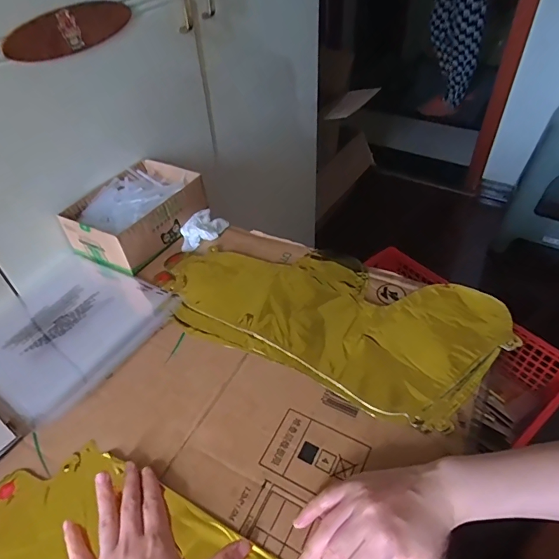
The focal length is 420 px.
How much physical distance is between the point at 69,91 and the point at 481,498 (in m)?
0.756

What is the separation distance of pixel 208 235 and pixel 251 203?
3.454 ft

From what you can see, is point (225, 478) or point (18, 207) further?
point (18, 207)

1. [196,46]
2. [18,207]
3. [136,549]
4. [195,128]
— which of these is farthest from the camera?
[195,128]

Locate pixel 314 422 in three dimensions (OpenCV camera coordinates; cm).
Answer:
(3.6, 14.7, 43.5)

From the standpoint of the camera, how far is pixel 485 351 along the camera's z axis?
488 millimetres

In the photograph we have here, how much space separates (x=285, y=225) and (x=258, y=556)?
1357 mm

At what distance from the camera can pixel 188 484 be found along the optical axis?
1.292 ft

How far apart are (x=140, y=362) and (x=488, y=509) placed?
375 mm

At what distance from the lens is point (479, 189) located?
7.334ft

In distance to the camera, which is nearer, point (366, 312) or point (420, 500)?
point (420, 500)

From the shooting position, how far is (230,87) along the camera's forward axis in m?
1.468

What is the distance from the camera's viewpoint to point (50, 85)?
64.5 cm

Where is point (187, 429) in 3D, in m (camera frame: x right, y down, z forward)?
(-0.095, 0.154, 0.433)

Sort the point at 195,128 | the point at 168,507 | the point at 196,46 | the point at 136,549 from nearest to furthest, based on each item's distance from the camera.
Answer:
1. the point at 136,549
2. the point at 168,507
3. the point at 196,46
4. the point at 195,128

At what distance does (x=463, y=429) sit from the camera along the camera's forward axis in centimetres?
42.6

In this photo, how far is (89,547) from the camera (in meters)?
0.362

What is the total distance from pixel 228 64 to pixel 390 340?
4.114 feet

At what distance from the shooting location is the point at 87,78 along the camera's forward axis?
67.0 centimetres

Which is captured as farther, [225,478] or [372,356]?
[372,356]

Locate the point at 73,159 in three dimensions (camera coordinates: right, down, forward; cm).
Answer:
(-34.0, -19.8, 69.6)

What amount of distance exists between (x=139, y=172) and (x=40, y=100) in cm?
17.3

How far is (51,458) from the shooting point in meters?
0.418
